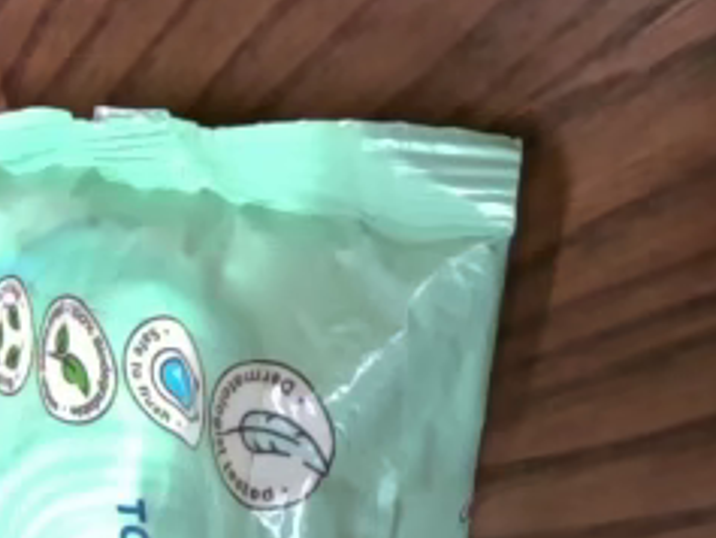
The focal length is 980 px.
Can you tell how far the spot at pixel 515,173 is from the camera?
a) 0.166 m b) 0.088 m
b)
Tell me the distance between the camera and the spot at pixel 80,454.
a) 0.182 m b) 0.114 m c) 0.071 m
b)
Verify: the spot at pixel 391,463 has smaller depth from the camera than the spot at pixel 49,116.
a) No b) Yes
b)
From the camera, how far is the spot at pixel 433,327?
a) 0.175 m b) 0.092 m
b)
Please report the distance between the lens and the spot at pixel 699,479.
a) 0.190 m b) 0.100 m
b)
